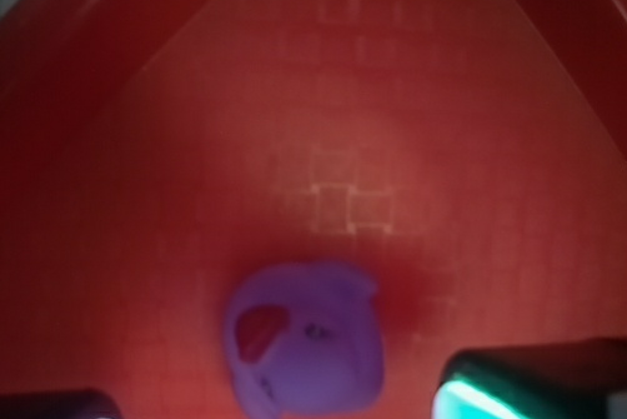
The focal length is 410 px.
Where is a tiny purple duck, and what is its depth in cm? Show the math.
Pixel: (307, 353)
Endpoints: (295, 264), (310, 415)
Span in pixels = √((310 - 295)² + (415 - 264)²) = 152 px
True span ≈ 2.9 cm
Depth = focal length · true span / span in pixels = 410 · 2.9 / 152 = 7.8 cm
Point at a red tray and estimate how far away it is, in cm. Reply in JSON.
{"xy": [435, 111], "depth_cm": 8.9}
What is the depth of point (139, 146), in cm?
8.3
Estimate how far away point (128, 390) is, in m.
0.090
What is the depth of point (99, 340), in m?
0.088
